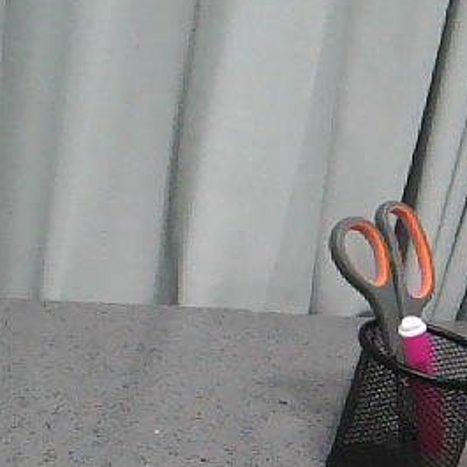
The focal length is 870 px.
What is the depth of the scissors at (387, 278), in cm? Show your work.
Actual size ≈ 5.0 cm
Endpoints: (361, 292), (430, 258)
Size in pixels = √((430 - 361)² + (292 - 258)²) = 77 px
Depth = focal length × actual size / size in pixels = 870 × 5.0 / 77 = 56.5 cm
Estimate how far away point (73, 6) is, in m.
0.586
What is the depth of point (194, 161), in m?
0.688
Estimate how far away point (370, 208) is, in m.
0.819
